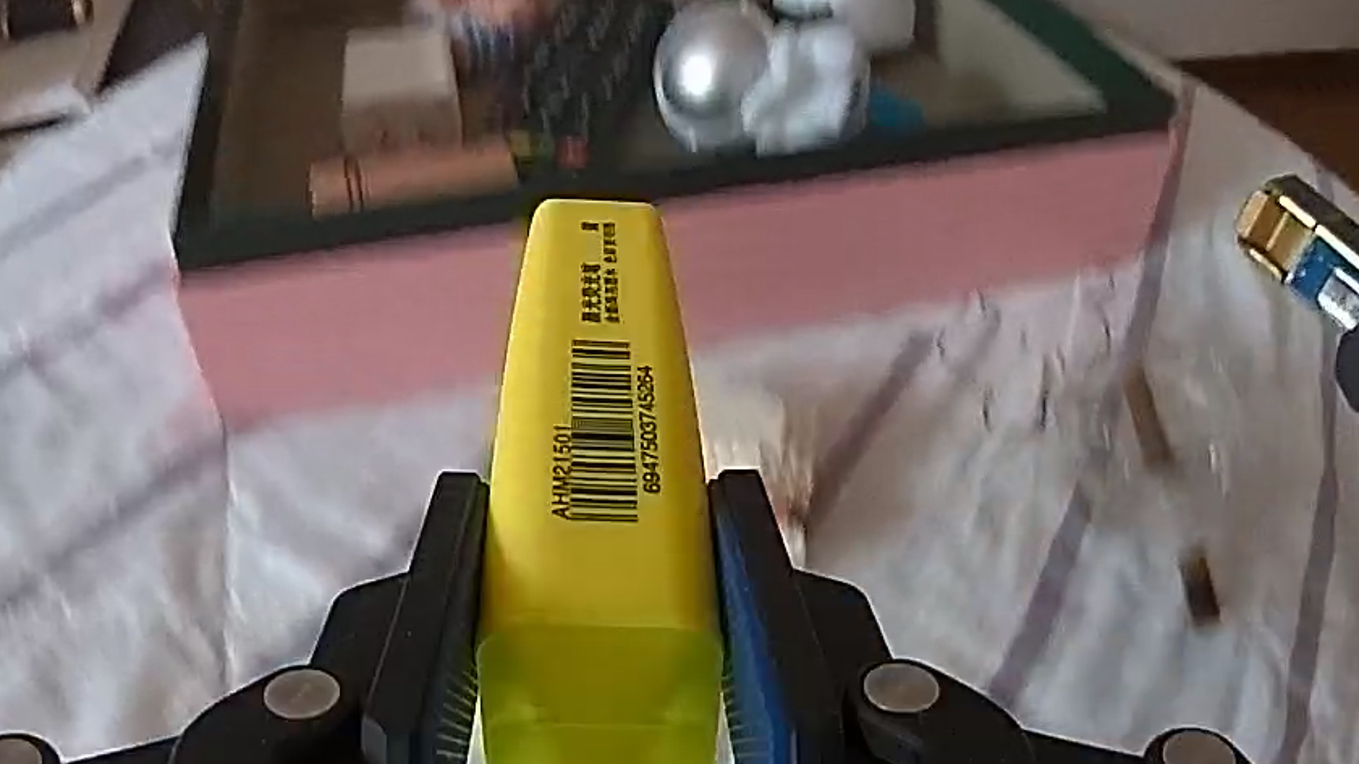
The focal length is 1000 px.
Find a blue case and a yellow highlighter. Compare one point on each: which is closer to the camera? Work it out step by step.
Blue case: at (1325, 267), depth: about 15.0 cm
Yellow highlighter: at (597, 445), depth: about 11.2 cm
Compare the depths: 11.2 < 15.0
Closer to the camera: yellow highlighter
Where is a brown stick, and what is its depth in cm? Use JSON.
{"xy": [1155, 429], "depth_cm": 21.3}
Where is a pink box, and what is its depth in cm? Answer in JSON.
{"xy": [910, 245], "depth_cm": 25.6}
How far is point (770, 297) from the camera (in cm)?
25.5
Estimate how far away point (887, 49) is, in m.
0.372
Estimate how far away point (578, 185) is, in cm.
22.4
